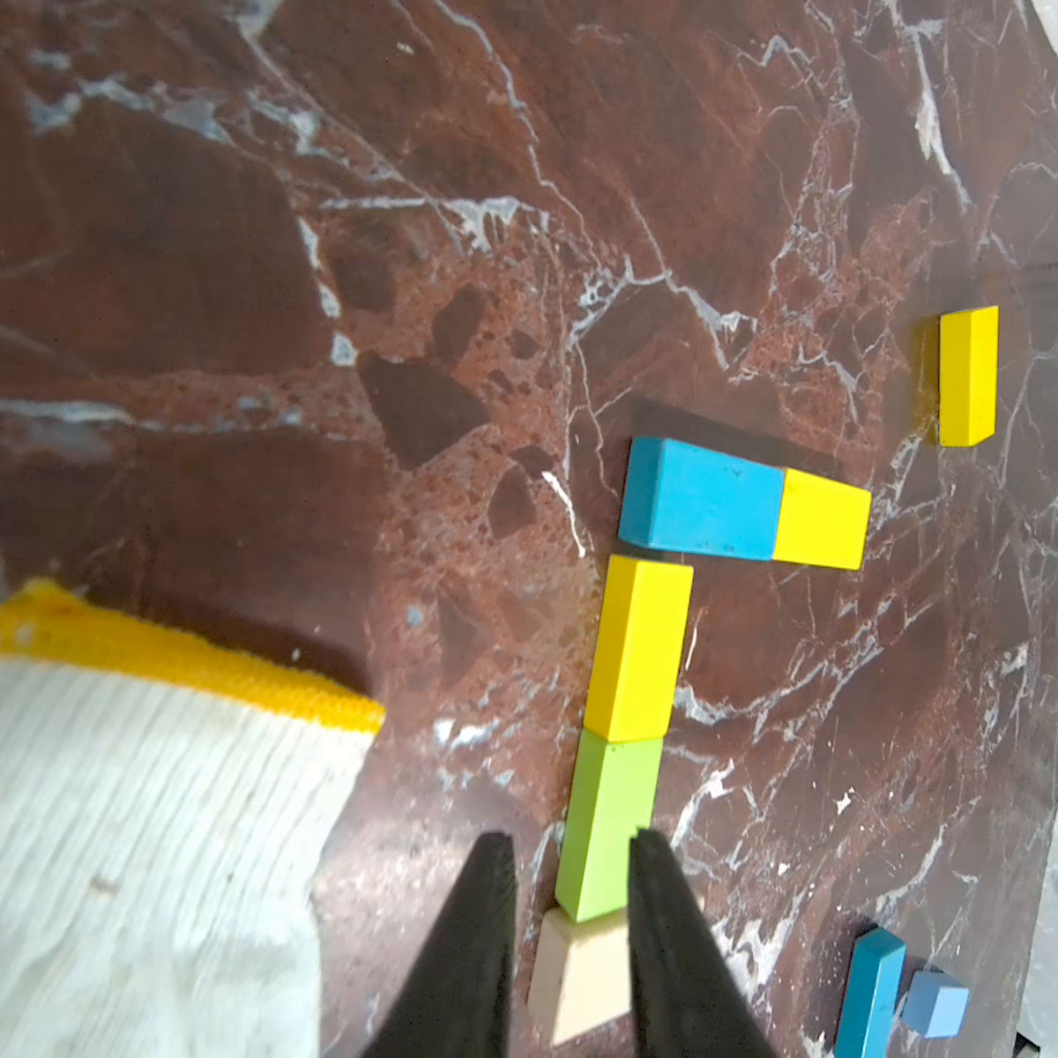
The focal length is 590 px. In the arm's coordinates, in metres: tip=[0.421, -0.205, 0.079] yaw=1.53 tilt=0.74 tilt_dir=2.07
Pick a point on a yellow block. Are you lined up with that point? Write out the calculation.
Yellow block: pixel (643, 614)
Going straight down, the gripper lands at: (410, 719)
Error right in the picture ~ 0.066 m
Error up in the picture ~ 0.017 m
Picture right, in the arm's axes = (cos(yaw), sin(yaw)) = (cos(1.53), sin(1.53)) = (0.041, 0.999)
Picture up, in the arm's axes = (-sin(yaw), cos(yaw)) = (-0.999, 0.041)
Move = error right * picture right + error up * picture up = 0.066 * (0.041, 0.999) + 0.017 * (-0.999, 0.041) = (-0.014, 0.067) m
New position = tip + move = (0.421, -0.205) + (-0.014, 0.067) = (0.407, -0.138) m
Length of the move = sqrt((-0.014)**2 + 0.067**2) = 0.068 m
Lined up (within 0.02 m)? 0.068 >= 0.02, so no
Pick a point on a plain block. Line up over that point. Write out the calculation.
Plain block: pixel (614, 787)
Going straight down, the gripper lands at: (410, 719)
Error right in the picture ~ 0.056 m
Error up in the picture ~ -0.031 m
Picture right, in the arm's axes = (cos(yaw), sin(yaw)) = (cos(1.53), sin(1.53)) = (0.041, 0.999)
Picture up, in the arm's axes = (-sin(yaw), cos(yaw)) = (-0.999, 0.041)
Move = error right * picture right + error up * picture up = 0.056 * (0.041, 0.999) + (-0.031) * (-0.999, 0.041) = (0.033, 0.055) m
New position = tip + move = (0.421, -0.205) + (0.033, 0.055) = (0.454, -0.150) m
Length of the move = sqrt(0.033**2 + 0.055**2) = 0.064 m
Lined up already (within 0.02 m)? 0.064 >= 0.02, so no
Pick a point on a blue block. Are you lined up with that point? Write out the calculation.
Blue block: pixel (702, 501)
Going straight down, the gripper lands at: (410, 719)
Error right in the picture ~ 0.086 m
Error up in the picture ~ 0.047 m
Picture right, in the arm's axes = (cos(yaw), sin(yaw)) = (cos(1.53), sin(1.53)) = (0.041, 0.999)
Picture up, in the arm's axes = (-sin(yaw), cos(yaw)) = (-0.999, 0.041)
Move = error right * picture right + error up * picture up = 0.086 * (0.041, 0.999) + 0.047 * (-0.999, 0.041) = (-0.043, 0.088) m
New position = tip + move = (0.421, -0.205) + (-0.043, 0.088) = (0.378, -0.117) m
Length of the move = sqrt((-0.043)**2 + 0.088**2) = 0.098 m
Lined up (within 0.02 m)? 0.098 >= 0.02, so no
